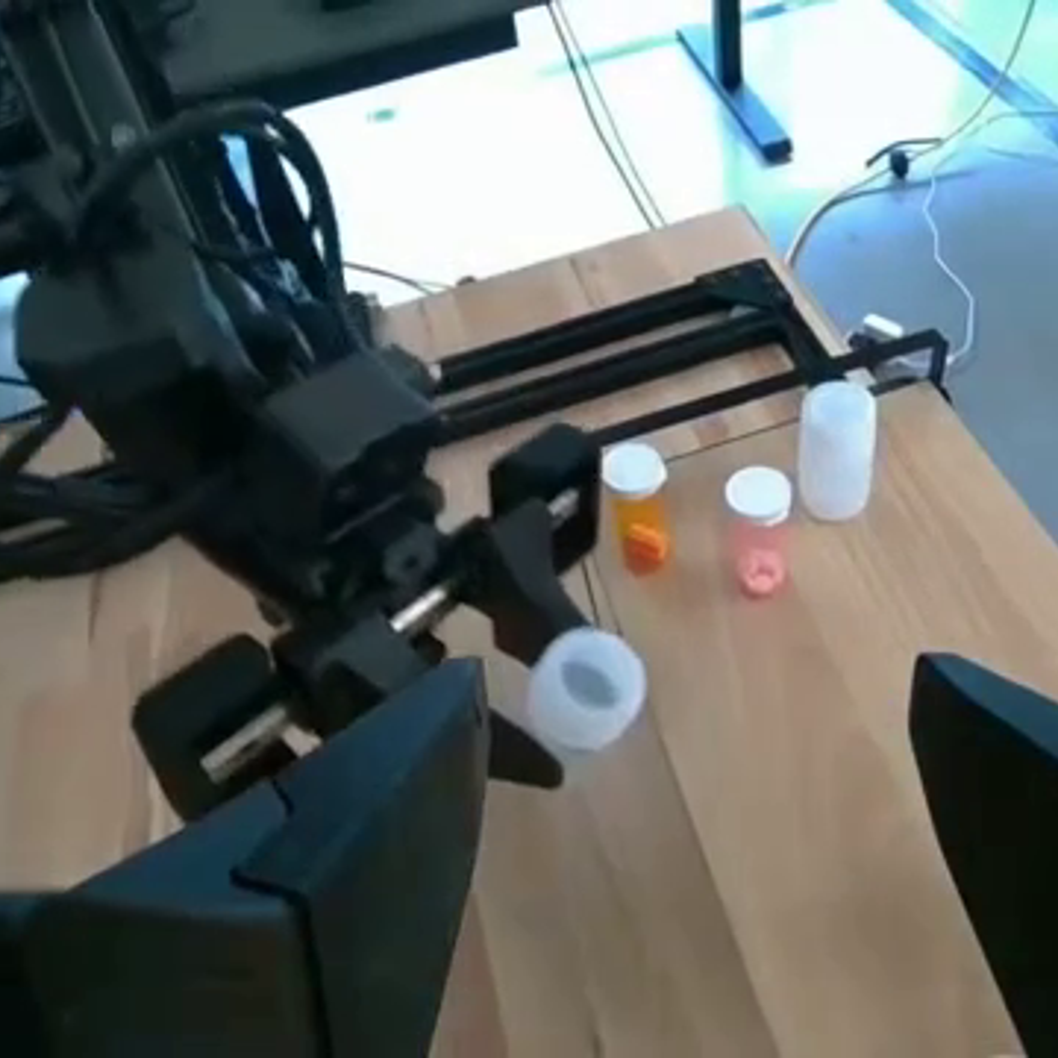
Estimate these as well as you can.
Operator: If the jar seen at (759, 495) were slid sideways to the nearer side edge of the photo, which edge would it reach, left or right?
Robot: right
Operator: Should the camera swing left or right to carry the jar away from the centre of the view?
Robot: left
